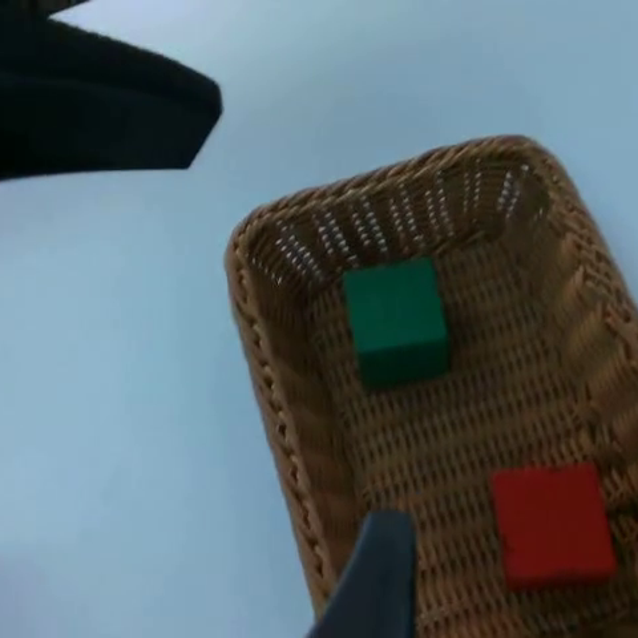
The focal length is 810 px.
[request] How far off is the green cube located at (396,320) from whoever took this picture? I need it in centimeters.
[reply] 42 centimeters
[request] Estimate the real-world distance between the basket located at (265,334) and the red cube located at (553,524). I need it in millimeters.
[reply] 171 millimeters
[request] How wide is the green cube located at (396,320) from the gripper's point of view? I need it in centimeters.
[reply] 5 centimeters
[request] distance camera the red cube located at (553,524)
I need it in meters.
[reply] 0.37 meters
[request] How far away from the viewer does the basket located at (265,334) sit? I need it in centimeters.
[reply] 42 centimeters
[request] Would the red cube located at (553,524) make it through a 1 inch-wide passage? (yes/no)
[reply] no
